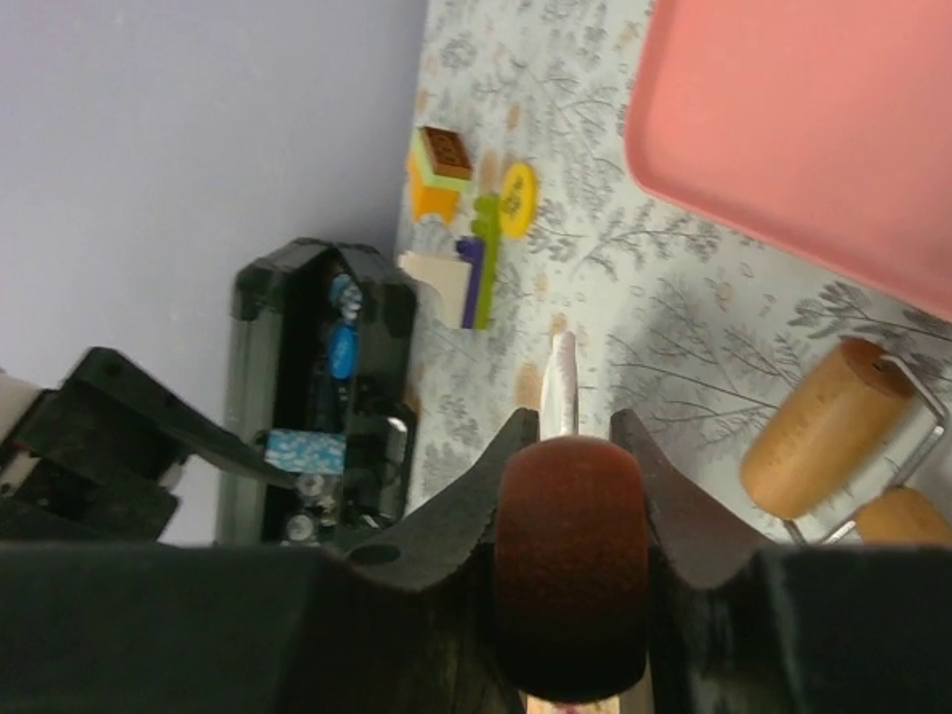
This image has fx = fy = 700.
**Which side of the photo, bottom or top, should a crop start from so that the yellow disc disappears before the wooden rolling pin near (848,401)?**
top

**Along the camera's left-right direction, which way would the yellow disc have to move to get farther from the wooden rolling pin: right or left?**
left

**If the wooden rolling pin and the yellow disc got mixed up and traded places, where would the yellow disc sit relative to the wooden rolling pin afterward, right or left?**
right

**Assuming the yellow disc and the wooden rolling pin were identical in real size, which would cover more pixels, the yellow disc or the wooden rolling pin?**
the wooden rolling pin

